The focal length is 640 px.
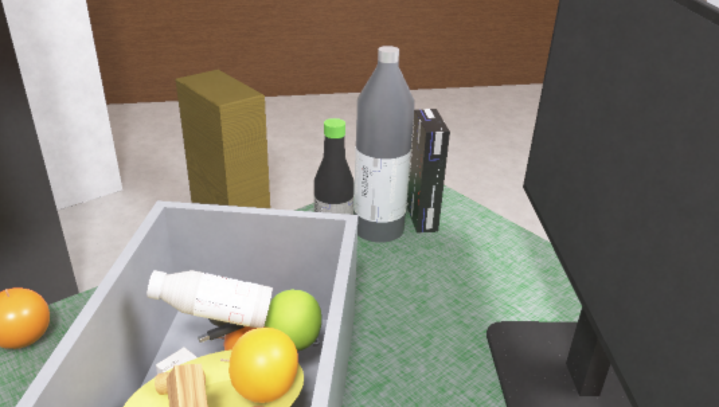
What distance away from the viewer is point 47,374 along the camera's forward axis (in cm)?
56.3

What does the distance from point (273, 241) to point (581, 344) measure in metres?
0.402

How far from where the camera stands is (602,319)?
26.93 inches

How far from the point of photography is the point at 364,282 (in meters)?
0.961

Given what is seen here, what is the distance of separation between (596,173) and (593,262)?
0.099 m

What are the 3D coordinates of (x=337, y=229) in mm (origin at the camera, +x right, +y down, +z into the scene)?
(-27, 33, 803)

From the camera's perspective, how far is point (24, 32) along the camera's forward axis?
219.3 centimetres

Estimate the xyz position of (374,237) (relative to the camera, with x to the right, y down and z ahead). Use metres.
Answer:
(0.025, 0.056, 1.050)

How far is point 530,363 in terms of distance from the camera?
81.4 centimetres

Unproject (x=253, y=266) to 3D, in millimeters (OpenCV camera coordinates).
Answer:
(-141, 84, 846)

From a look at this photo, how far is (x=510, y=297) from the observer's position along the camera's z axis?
942 millimetres

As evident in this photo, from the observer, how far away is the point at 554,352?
0.832m

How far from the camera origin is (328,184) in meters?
0.920

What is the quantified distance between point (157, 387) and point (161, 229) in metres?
0.213

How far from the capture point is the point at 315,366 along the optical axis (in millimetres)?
807
